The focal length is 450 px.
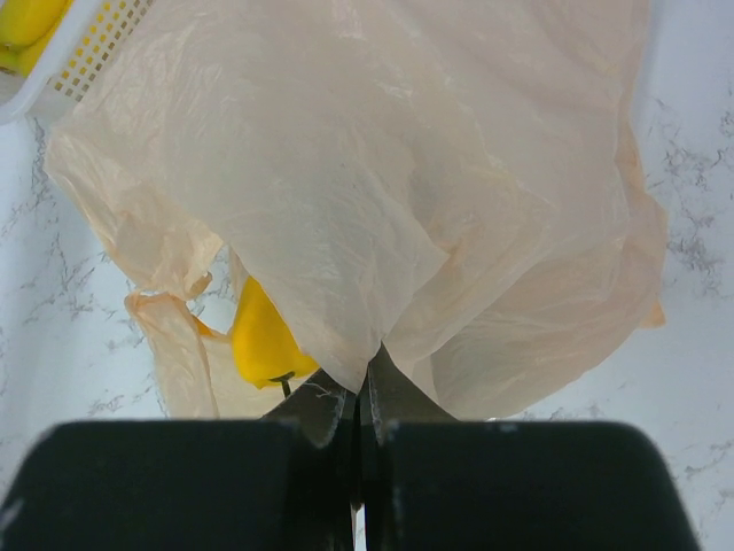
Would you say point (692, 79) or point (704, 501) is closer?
point (704, 501)

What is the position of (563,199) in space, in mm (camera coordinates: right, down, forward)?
(139, -54, 313)

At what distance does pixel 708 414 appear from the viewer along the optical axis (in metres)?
0.329

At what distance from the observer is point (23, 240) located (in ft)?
1.423

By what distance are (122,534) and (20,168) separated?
539 millimetres

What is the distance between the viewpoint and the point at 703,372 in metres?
0.332

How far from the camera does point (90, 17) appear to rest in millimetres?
373

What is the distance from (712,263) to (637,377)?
0.338 ft

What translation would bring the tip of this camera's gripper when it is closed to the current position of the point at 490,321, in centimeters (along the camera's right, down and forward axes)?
(9.3, 1.2, 17.8)

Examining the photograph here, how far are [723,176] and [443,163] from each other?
0.238 metres

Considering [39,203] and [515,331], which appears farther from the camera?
[39,203]

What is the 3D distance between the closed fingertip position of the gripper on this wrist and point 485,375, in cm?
21.2

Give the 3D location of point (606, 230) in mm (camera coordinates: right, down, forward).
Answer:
(181, -35, 334)

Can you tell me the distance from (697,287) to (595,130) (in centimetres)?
14.2

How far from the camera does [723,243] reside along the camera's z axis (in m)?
0.336

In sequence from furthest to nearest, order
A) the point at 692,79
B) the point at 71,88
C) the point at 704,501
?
the point at 71,88 > the point at 692,79 > the point at 704,501

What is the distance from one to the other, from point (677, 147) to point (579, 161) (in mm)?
89

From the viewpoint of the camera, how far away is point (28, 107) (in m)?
0.383

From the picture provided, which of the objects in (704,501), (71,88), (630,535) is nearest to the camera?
(630,535)

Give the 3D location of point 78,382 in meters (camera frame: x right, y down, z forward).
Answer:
(-0.267, 0.099, 0.414)

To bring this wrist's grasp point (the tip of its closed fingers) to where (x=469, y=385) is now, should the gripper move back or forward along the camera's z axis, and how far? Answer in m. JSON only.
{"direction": "forward", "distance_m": 0.183}

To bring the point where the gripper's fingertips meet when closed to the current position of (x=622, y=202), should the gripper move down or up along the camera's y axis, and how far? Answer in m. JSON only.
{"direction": "up", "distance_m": 0.077}

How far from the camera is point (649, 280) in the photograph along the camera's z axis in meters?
0.336

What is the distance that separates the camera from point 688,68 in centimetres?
34.8

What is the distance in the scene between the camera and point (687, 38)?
13.78 inches

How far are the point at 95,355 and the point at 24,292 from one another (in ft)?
0.328

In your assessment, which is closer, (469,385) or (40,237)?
(469,385)
